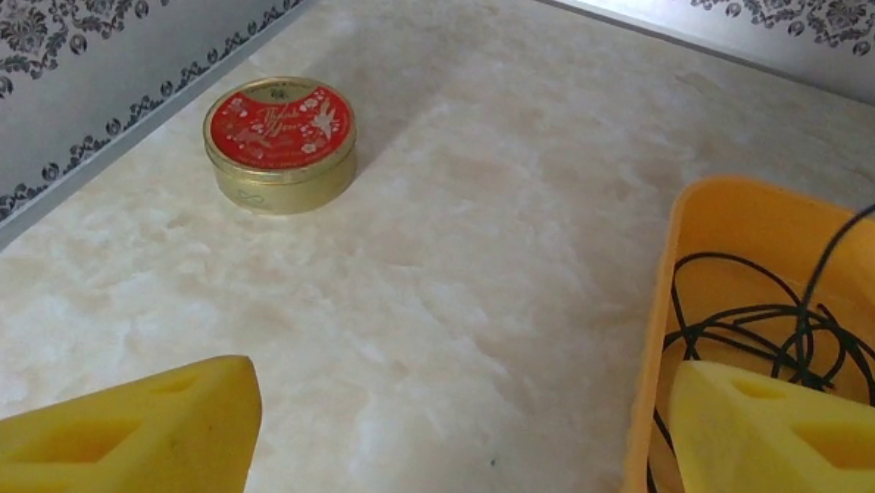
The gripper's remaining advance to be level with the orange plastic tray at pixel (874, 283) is 0.22 metres.
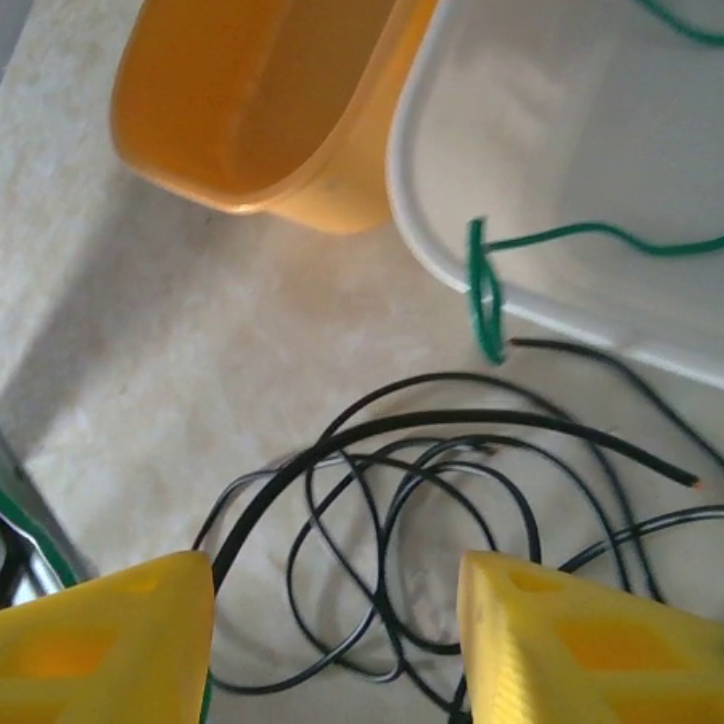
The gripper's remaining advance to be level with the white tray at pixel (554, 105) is 0.16 metres.
